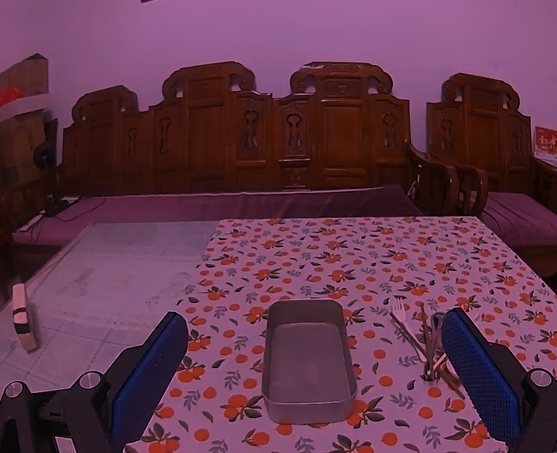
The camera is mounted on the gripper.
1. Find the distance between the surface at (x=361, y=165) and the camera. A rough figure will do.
1.5 meters
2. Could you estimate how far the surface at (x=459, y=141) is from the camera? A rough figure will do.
1.4 meters
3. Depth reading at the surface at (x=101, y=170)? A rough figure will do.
1.7 meters
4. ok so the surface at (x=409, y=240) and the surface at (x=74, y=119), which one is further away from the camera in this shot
the surface at (x=74, y=119)
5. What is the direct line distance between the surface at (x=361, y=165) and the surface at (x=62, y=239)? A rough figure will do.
1.5 meters
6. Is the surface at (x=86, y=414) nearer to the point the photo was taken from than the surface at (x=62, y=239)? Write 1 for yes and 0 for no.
1
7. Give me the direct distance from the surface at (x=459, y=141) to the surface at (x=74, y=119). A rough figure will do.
2.3 meters
